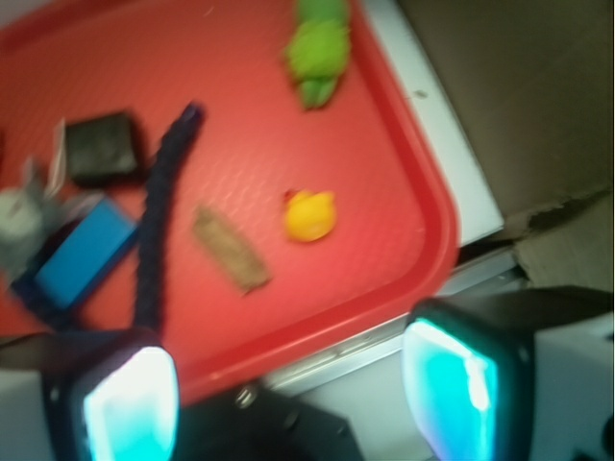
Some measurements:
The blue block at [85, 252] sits twenty centimetres from the camera.
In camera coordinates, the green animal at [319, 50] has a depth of twenty-two centimetres.
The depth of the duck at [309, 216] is twenty-one centimetres.
